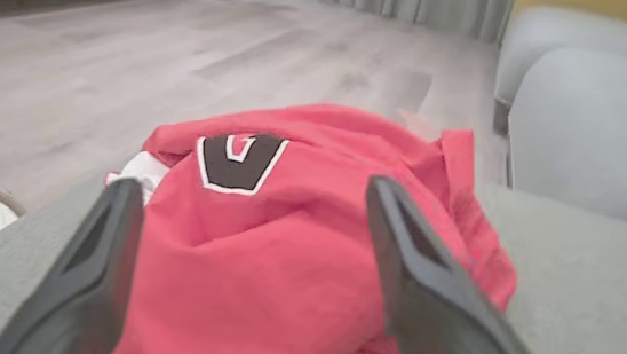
1. I want the one farther from the camera, the point at (578,292) or the point at (33,26).
point at (33,26)
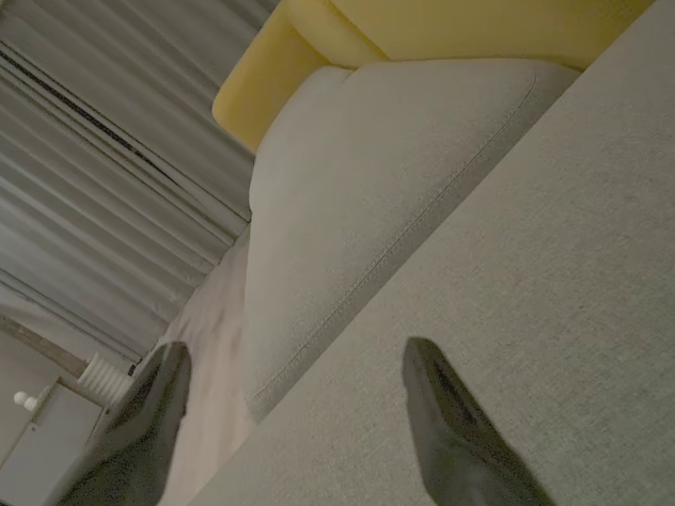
2. I want the one farther from the camera, the point at (151,323) or the point at (112,468).
point at (151,323)
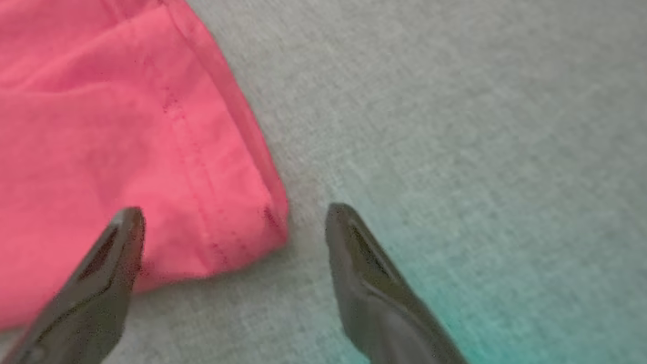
3. I want the one farther from the camera, the point at (188,94) or the point at (275,31).
point at (275,31)
